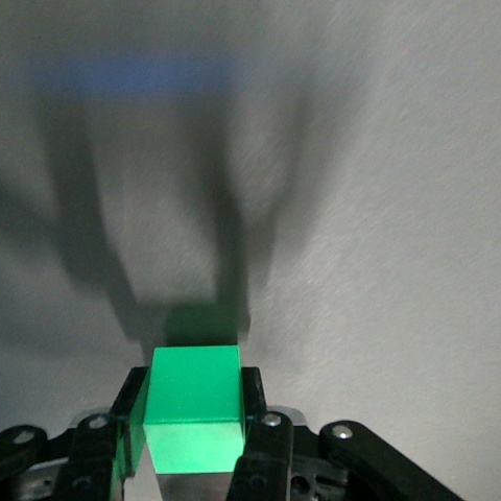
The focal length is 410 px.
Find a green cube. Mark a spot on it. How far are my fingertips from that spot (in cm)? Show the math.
Where the fingertips would meet: at (195, 407), depth ≈ 16.4 cm
Green cube: at (193, 420), depth ≈ 13.4 cm
Ahead = object depth − fingertip depth = 13.4 − 16.4 = -3.0 cm
Right of the fingertips ≈ 0.1 cm
Down from the fingertips ≈ -0.7 cm
Straight-line distance = √(ahead² + right² + down²) = √((-3.0)² + 0.1² + (-0.7)²) = 3.1 cm
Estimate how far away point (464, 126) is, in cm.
11.5
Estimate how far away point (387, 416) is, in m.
0.200
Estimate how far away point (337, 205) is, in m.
0.131
